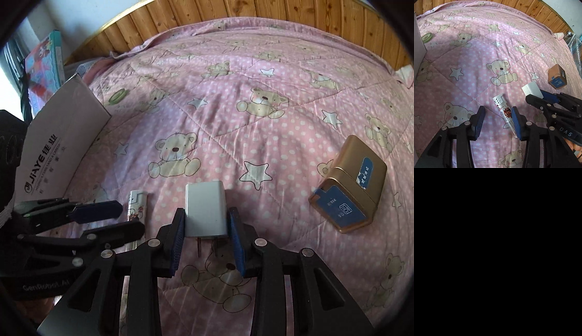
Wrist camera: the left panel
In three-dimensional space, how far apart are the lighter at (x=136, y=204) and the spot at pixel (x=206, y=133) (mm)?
104mm
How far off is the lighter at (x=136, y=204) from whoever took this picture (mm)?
146mm
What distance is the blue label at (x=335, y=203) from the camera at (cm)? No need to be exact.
8cm
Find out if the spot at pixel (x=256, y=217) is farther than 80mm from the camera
Yes
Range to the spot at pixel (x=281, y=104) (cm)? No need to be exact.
17cm
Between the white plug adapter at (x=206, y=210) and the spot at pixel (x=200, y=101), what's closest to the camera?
The white plug adapter at (x=206, y=210)
